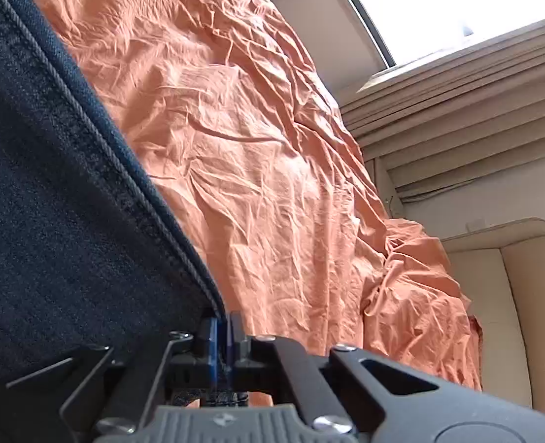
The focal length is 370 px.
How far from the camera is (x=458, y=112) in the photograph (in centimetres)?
145.3

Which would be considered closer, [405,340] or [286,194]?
[286,194]

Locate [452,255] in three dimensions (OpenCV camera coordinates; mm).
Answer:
(686, 124, 1278)

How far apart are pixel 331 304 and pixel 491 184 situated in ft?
4.96

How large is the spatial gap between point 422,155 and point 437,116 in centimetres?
24.1

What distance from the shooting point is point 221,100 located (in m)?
0.48

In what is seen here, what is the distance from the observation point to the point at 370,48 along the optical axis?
58.88 inches

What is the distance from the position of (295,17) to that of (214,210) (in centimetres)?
137.8

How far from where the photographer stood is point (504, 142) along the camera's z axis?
1495mm

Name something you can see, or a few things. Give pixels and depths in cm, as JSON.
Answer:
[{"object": "wrinkled orange sheet", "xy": [255, 137], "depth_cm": 53.1}, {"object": "cream padded headboard", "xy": [516, 310], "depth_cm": 101.6}]

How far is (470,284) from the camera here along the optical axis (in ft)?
3.77

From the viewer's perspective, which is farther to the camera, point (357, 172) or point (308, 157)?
point (357, 172)

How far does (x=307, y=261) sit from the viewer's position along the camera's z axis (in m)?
0.54

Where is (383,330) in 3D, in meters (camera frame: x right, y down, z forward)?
(0.226, 0.214, 0.693)

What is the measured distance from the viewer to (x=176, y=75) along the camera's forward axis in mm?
409

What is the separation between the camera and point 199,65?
0.47 meters

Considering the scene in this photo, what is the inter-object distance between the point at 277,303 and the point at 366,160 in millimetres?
1338

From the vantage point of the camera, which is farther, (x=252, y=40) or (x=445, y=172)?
(x=445, y=172)
